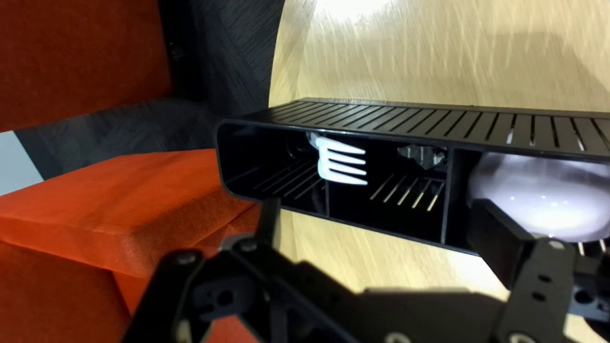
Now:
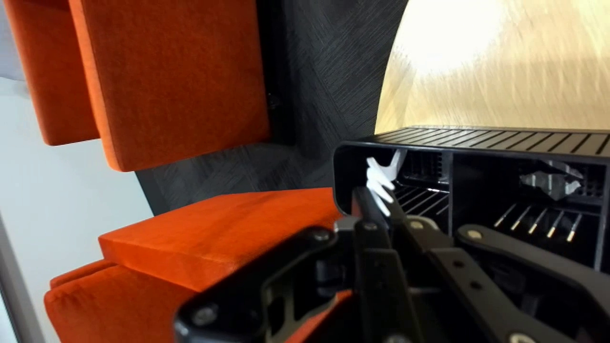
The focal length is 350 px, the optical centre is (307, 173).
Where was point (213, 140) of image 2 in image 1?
[103, 96]
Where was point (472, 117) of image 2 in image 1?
[359, 88]
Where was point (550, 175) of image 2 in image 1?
[421, 147]
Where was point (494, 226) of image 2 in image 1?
[370, 199]
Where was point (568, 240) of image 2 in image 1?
[428, 210]
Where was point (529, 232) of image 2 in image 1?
[398, 204]
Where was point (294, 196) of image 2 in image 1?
[202, 157]
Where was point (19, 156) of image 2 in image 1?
out of view
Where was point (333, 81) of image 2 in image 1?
[241, 33]
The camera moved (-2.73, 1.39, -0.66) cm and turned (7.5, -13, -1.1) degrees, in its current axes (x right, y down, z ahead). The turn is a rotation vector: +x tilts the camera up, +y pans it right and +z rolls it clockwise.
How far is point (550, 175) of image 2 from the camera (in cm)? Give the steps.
In image 1: (421, 147)
Lens distortion: small
With the camera's turn undone = (421, 147) rotated by (-7.5, 13, 1.1) degrees = (518, 196)
Parallax in x = 518 − 550 = -32 px
Pixels from centre = 518 − 307 = 211 px
Depth = (focal length × move right − pixels from centre × move ahead) ÷ parallax = (350 × (-2.73) − 211 × (-0.66)) ÷ (-32) = (-955.5 − (-139.26)) ÷ (-32) = -816.24 ÷ (-32) = 25.5 cm
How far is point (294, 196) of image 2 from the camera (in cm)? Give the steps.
In image 1: (202, 157)
Lens distortion: small
With the camera's turn undone = (202, 157) rotated by (-7.5, 13, 1.1) degrees = (284, 202)
Parallax in x = 284 − 294 = -10 px
Pixels from centre = 284 − 307 = -23 px
Depth = (focal length × move right − pixels from centre × move ahead) ÷ parallax = (350 × (-2.73) − (-23) × (-0.66)) ÷ (-10) = (-955.5 − 15.18) ÷ (-10) = -970.68 ÷ (-10) = 97.1 cm
